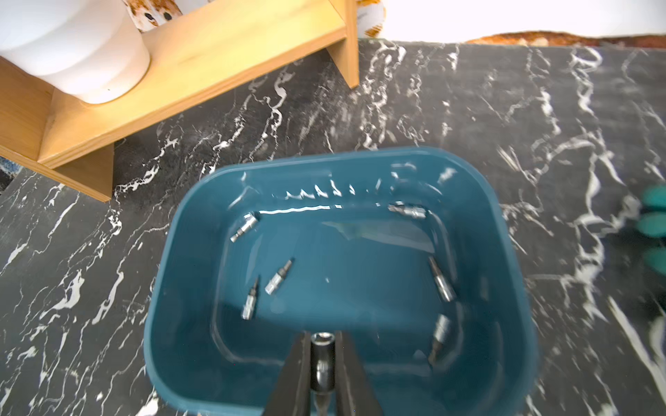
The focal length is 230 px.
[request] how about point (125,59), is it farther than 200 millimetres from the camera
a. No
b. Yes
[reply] b
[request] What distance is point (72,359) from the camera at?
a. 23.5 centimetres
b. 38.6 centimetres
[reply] a
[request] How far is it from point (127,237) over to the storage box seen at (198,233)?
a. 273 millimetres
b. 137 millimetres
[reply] b
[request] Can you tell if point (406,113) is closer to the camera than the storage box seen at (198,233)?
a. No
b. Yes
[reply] a
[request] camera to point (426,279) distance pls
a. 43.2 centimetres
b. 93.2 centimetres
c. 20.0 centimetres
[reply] c
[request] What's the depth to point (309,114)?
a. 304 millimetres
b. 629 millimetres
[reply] a
